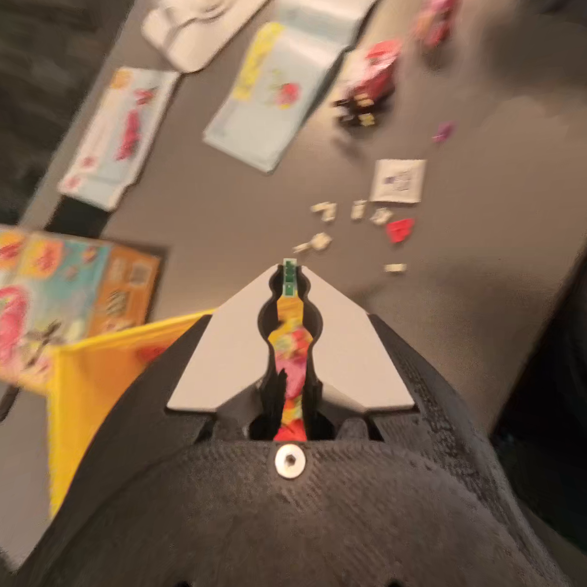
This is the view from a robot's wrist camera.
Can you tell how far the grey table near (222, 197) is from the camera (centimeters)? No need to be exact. Roughly 35 centimeters.
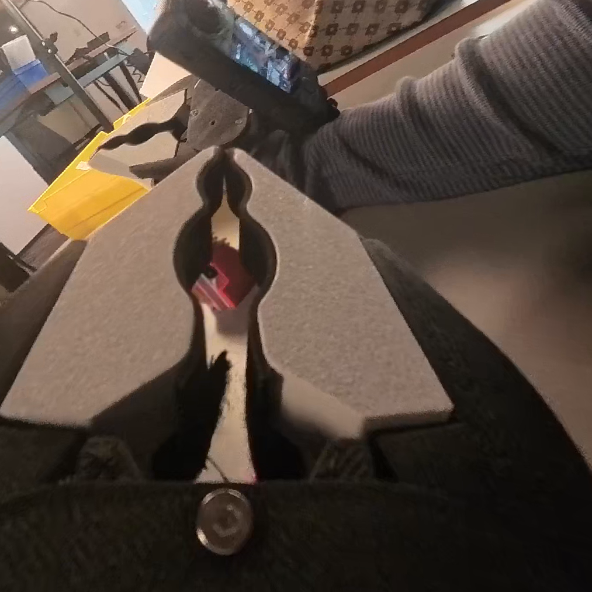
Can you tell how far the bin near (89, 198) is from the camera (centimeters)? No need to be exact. Roughly 51 centimeters.
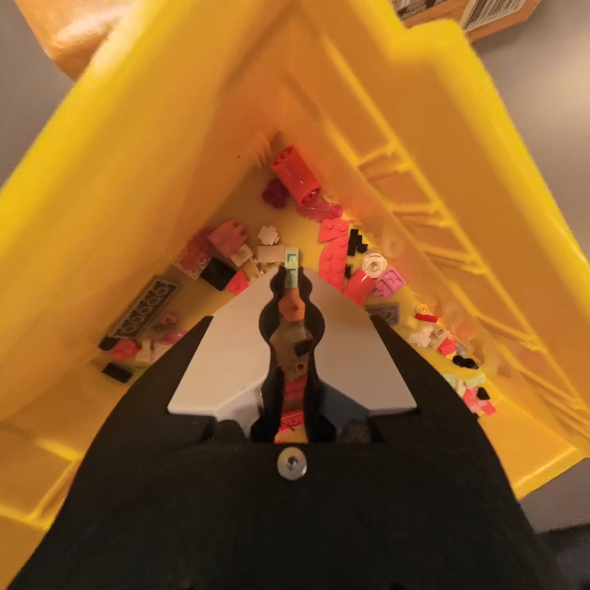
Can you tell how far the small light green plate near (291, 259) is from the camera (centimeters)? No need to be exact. Roughly 15 centimeters.
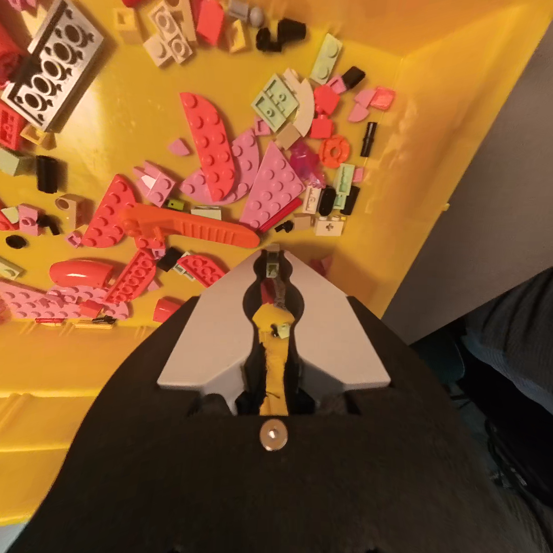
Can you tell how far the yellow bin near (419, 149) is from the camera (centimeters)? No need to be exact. Roughly 10 centimeters.
